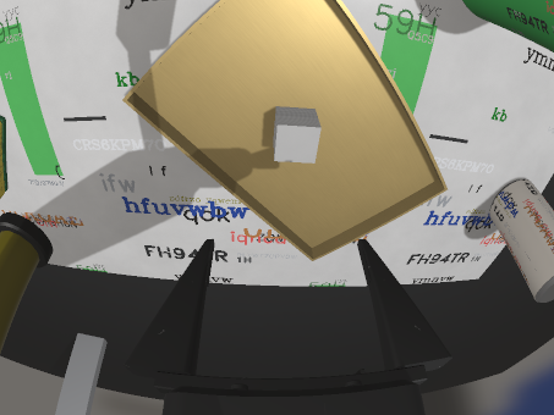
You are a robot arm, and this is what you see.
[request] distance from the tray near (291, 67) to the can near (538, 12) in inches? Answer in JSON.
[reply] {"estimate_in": 6.2}
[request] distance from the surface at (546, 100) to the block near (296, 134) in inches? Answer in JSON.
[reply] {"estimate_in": 9.8}
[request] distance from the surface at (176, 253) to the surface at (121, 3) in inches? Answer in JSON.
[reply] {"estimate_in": 10.1}
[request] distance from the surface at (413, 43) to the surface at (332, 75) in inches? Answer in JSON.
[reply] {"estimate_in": 2.6}
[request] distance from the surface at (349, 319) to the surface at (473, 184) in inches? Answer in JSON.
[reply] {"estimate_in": 65.5}
